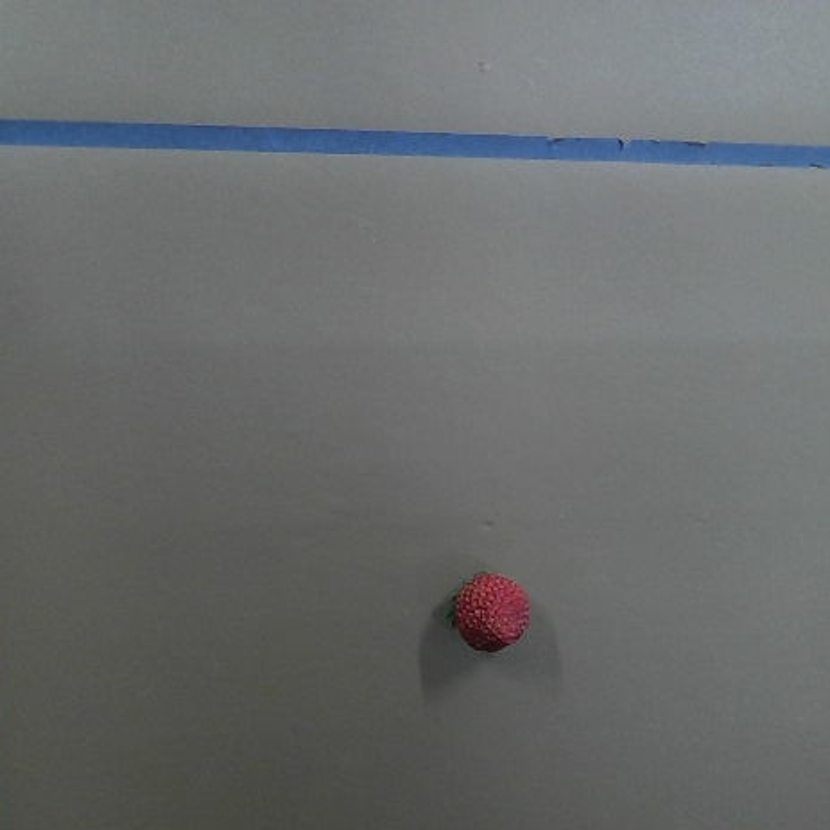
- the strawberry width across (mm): 30
